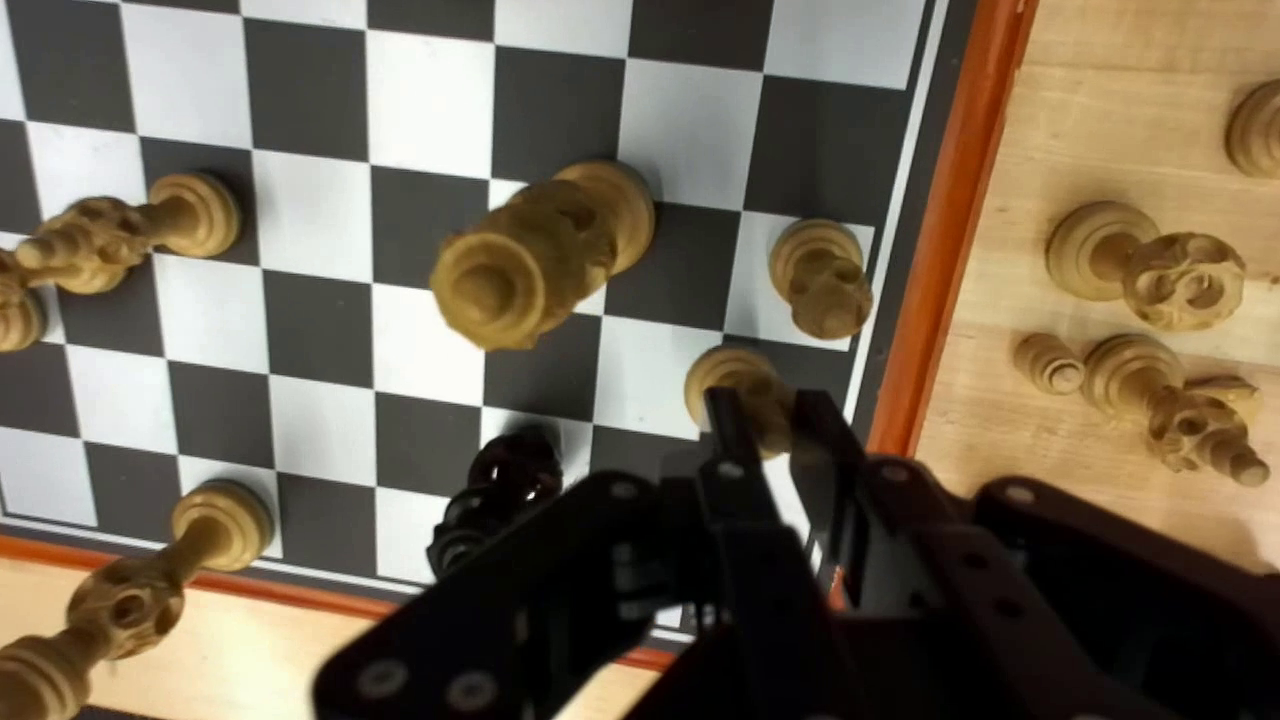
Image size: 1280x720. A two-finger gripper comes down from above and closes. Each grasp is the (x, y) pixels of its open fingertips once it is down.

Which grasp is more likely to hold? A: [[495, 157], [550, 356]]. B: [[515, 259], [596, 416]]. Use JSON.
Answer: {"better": "A", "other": "finger_hits_object"}

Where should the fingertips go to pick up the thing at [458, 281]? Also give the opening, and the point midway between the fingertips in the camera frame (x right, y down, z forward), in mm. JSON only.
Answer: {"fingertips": [[458, 169], [597, 347]], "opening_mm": 48, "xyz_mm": [-24, -22, 160]}

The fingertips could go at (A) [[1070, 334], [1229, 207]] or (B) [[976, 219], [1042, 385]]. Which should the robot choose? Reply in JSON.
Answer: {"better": "A", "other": "misses"}

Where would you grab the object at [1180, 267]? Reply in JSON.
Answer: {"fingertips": [[1018, 249], [1256, 264]]}

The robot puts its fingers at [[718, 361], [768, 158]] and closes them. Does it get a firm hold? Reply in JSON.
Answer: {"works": false, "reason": "misses"}

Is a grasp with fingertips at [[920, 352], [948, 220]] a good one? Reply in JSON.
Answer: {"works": false, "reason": "misses"}

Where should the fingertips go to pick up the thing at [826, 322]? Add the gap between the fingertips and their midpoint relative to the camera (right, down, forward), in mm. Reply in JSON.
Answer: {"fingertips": [[749, 310], [900, 247]], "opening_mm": 42, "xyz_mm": [48, -22, 195]}

